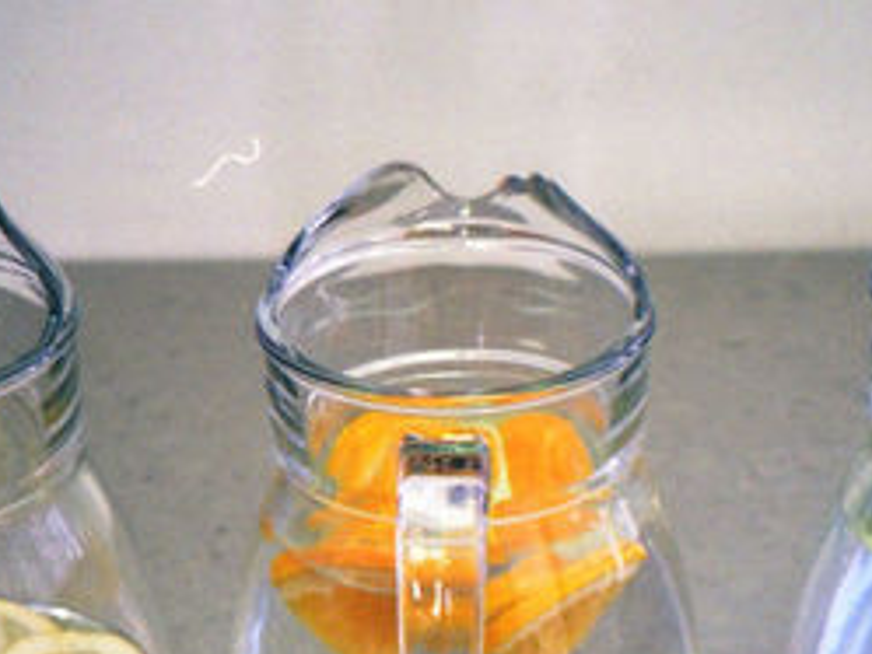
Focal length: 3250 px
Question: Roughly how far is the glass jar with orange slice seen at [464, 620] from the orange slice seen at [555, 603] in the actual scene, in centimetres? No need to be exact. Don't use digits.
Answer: Six centimetres

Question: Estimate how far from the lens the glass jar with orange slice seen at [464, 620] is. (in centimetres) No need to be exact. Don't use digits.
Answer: Seventy-seven centimetres

